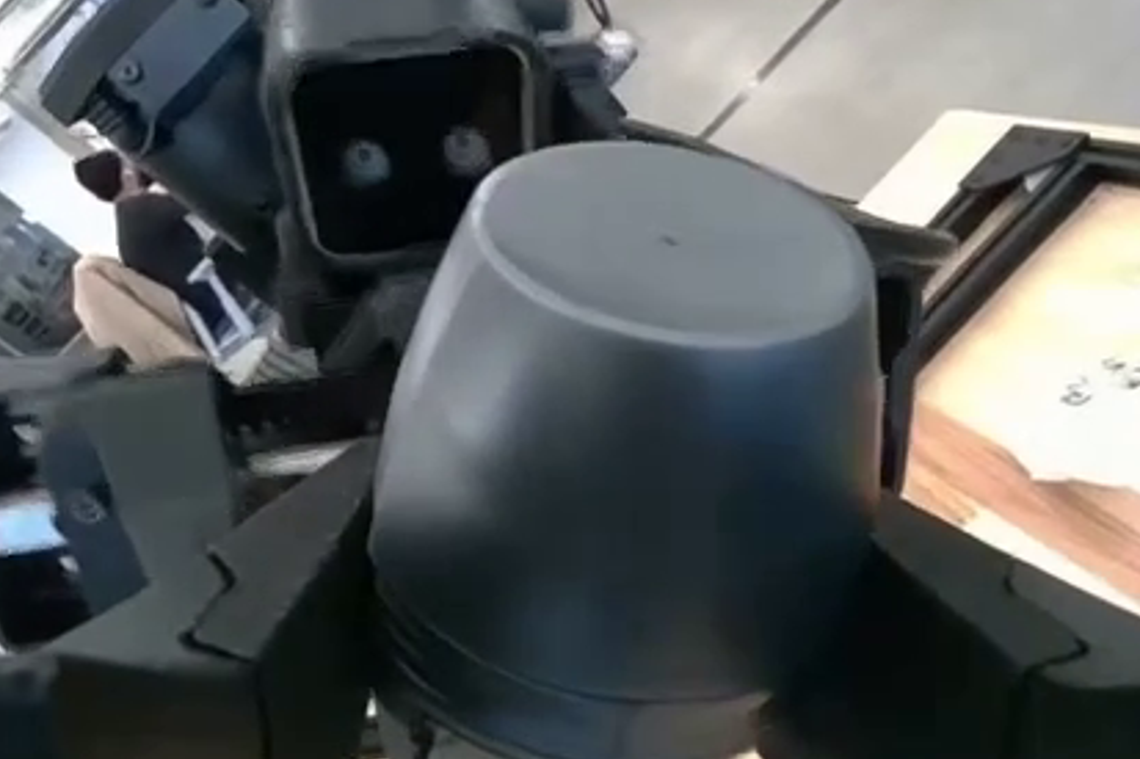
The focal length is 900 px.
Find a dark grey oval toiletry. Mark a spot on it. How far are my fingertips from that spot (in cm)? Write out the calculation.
Where the fingertips would meet: at (580, 478), depth: about 10.9 cm
Dark grey oval toiletry: at (619, 379), depth: about 6.9 cm
Ahead = object depth - fingertip depth = 6.9 - 10.9 = -4.0 cm
Right of the fingertips: about -0.1 cm
Down from the fingertips: about -1.4 cm
Total distance = sqrt(ahead^2 + right^2 + down^2) = sqrt((-4.0)^2 + (-0.1)^2 + (-1.4)^2) = 4.2 cm
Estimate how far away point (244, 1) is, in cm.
21.2
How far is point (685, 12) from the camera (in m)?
3.699
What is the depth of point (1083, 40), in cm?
193.7
